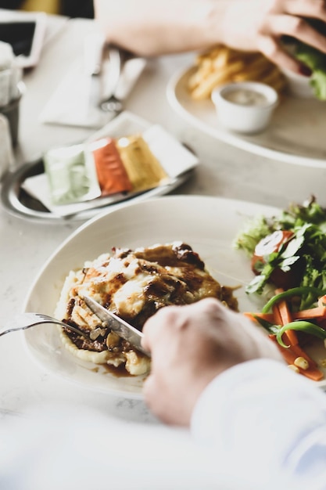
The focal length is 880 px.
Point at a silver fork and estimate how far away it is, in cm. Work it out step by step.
Position in the image: (114, 83)
Edges: (111, 112), (116, 48)
Size in the image = sqrt((116 - 111)^2 + (112 - 48)^2) = 64 px
True size ≈ 8.8 cm
Distance = focal length * true size / size in the image = 880 * 8.8 / 64 = 121.0 cm
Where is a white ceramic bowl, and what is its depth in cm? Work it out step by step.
Position in the image: (245, 106)
Edges: (213, 103), (276, 106)
Size in the image = sqrt((276 - 213)^2 + (106 - 103)^2) = 63 px
True size ≈ 8.0 cm
Distance = focal length * true size / size in the image = 880 * 8.0 / 63 = 111.7 cm
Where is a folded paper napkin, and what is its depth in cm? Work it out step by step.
Position in the image: (82, 96)
Edges: (41, 120), (145, 63)
Size in the image = sqrt((145 - 41)^2 + (120 - 63)^2) = 119 px
True size ≈ 16.2 cm
Distance = focal length * true size / size in the image = 880 * 16.2 / 119 = 119.8 cm
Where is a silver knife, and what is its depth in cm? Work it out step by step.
Position in the image: (116, 324)
Edges: (80, 296), (150, 354)
Size in the image = sqrt((150 - 80)^2 + (354 - 296)^2) = 91 px
True size ≈ 8.7 cm
Distance = focal length * true size / size in the image = 880 * 8.7 / 91 = 84.1 cm
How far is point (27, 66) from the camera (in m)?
1.266
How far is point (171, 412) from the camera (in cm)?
71.2
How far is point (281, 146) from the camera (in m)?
1.110
